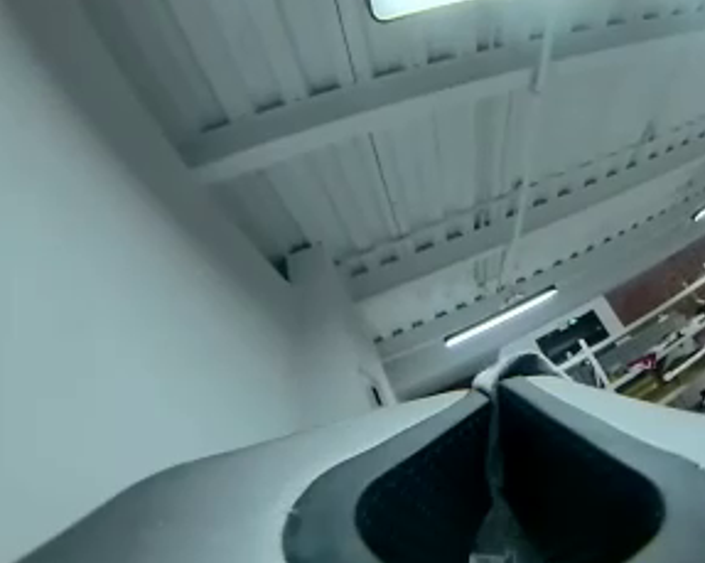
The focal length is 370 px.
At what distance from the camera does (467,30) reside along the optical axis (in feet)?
3.912

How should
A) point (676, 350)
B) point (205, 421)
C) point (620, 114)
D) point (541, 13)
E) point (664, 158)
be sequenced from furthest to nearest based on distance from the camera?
1. point (676, 350)
2. point (664, 158)
3. point (620, 114)
4. point (541, 13)
5. point (205, 421)

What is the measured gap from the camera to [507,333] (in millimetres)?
4115

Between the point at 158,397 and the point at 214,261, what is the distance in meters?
0.614

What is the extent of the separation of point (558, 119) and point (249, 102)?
1.644 metres

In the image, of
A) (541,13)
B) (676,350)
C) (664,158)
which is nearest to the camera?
(541,13)

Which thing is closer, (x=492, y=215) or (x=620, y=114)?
(x=620, y=114)

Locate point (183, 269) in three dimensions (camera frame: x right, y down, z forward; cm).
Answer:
(-51.1, -2.2, 115.9)

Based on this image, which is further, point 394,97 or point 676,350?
point 676,350

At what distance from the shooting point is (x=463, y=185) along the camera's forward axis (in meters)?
2.096

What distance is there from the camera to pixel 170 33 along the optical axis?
3.474ft

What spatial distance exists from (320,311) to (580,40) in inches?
74.33

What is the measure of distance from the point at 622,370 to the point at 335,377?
3033 mm

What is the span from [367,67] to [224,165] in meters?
0.655

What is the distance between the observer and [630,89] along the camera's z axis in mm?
1599

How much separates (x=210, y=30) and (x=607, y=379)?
4114mm

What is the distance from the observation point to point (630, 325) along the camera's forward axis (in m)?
3.265

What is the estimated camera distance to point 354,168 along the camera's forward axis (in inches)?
70.39

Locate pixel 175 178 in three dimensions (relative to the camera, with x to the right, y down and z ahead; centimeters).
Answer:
(-61.0, -31.7, 124.5)

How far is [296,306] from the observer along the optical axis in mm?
2110

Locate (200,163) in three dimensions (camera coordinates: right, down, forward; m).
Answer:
(-0.575, -0.403, 1.350)

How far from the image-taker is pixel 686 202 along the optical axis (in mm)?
3453

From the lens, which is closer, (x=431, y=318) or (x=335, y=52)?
(x=335, y=52)
